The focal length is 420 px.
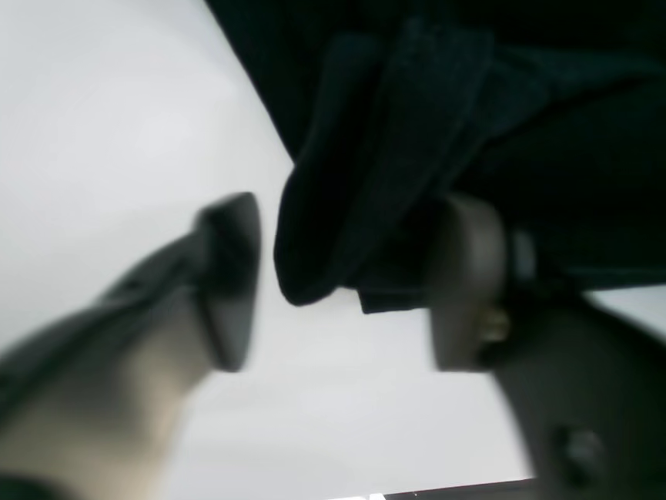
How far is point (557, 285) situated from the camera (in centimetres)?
7.4

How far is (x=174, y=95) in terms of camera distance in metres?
0.123

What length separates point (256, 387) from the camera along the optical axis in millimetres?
182

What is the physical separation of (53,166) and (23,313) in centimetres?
8.8

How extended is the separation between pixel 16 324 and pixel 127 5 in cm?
16.4

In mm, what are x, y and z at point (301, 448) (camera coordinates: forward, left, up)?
(197, 14, -93)

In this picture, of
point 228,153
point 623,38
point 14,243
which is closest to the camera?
point 623,38

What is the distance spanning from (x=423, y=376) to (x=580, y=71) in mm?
111

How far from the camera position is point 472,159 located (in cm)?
9.8

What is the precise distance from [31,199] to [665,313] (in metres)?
0.220

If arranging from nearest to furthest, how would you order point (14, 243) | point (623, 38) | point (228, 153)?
1. point (623, 38)
2. point (228, 153)
3. point (14, 243)

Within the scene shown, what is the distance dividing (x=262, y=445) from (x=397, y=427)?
70 millimetres

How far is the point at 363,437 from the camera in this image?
182mm

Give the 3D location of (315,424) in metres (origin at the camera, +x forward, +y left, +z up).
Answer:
(0.186, 0.008, -0.077)

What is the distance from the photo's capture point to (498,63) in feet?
0.291

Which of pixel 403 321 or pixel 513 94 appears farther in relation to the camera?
pixel 403 321

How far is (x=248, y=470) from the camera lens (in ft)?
0.712

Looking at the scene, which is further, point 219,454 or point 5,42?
point 219,454

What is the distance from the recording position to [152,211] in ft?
0.484

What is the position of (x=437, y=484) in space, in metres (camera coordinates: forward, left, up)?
(0.189, -0.048, -0.107)

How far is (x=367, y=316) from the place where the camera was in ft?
0.484
